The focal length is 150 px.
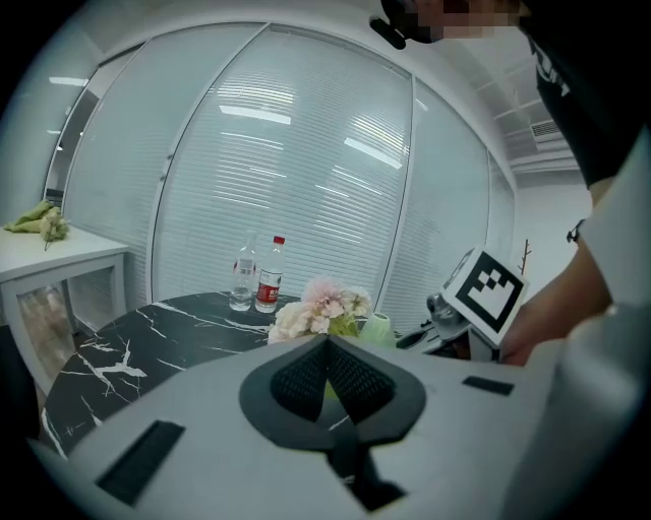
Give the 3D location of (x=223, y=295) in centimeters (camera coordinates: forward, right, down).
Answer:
(45.6, -34.1, 12.2)

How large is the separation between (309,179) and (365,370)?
678mm

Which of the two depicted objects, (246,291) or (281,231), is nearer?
(246,291)

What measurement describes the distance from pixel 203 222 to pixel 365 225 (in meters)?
0.71

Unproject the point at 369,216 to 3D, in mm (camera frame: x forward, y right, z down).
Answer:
(699, 216, -201)

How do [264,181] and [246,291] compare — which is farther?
[264,181]

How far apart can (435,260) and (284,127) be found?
3.570ft

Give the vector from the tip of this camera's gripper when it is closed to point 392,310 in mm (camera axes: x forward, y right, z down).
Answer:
(676, 368, 232)

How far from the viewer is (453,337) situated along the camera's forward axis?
102 millimetres

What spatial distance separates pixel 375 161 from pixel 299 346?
2.739 feet

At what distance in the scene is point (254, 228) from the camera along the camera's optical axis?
0.58 meters

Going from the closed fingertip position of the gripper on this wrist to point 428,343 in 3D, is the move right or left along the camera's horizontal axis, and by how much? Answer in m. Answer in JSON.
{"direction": "right", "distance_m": 0.095}

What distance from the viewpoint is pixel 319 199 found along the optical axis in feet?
2.08

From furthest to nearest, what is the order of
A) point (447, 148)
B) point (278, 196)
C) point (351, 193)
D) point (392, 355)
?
point (447, 148), point (351, 193), point (278, 196), point (392, 355)

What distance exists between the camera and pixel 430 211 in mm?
774

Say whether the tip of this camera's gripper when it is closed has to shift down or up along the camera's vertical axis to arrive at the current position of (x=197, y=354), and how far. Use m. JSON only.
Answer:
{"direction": "down", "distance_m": 0.118}

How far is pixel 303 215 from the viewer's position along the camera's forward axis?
0.63 m

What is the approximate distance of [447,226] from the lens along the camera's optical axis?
826 mm

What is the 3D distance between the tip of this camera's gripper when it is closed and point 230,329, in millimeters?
320

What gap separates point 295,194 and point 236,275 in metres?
0.40

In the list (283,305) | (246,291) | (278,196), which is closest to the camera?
(246,291)

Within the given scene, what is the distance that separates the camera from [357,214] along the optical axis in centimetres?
68.4

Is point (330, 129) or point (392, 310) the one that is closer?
point (330, 129)

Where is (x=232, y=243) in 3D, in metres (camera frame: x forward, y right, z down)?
(0.568, -0.373, -0.064)

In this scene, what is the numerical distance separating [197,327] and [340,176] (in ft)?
2.41

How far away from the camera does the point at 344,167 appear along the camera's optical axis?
63.5 cm

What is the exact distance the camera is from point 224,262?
1.866 ft
